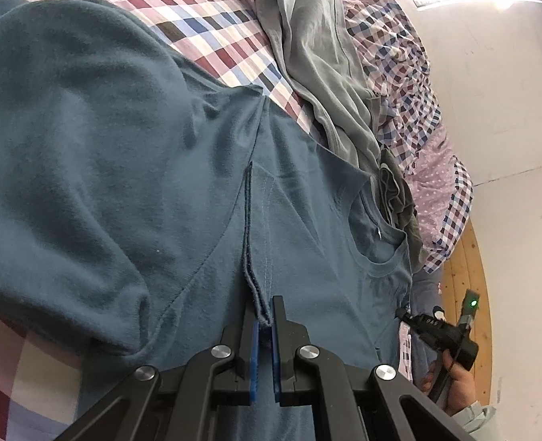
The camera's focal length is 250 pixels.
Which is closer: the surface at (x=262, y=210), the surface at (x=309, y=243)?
surface at (x=262, y=210)
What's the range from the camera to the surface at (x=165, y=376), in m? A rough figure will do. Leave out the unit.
0.06
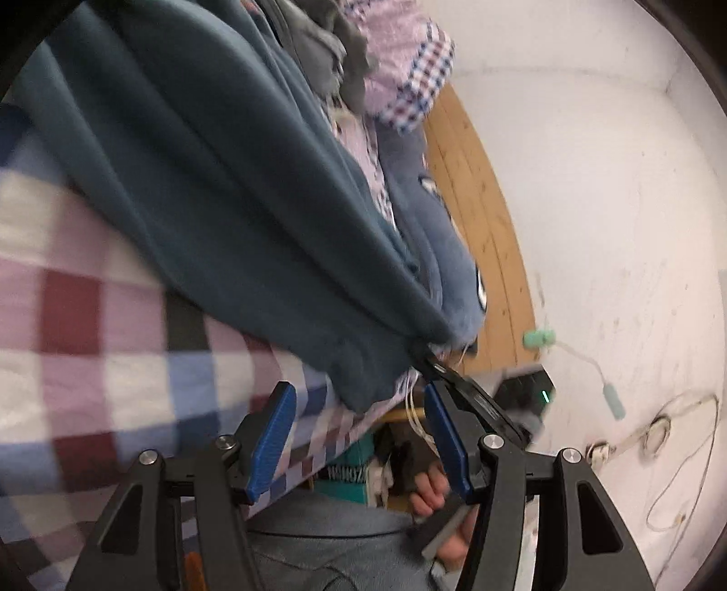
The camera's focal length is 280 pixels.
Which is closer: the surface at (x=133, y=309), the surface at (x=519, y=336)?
surface at (x=133, y=309)
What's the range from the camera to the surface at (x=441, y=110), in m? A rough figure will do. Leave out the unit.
1.00
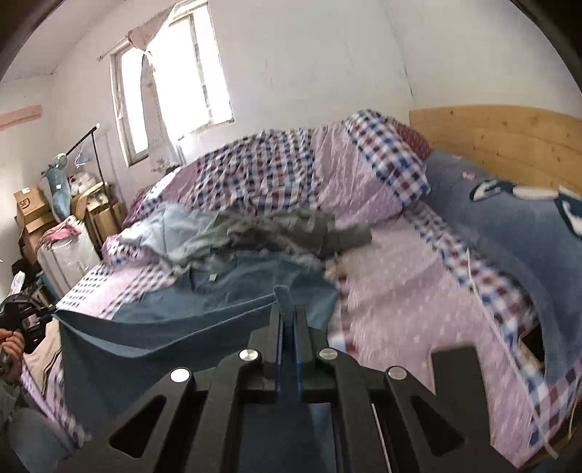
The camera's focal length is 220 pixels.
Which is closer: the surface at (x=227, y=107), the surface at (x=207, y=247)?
surface at (x=207, y=247)
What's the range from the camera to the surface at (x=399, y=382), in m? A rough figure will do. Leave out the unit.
0.06
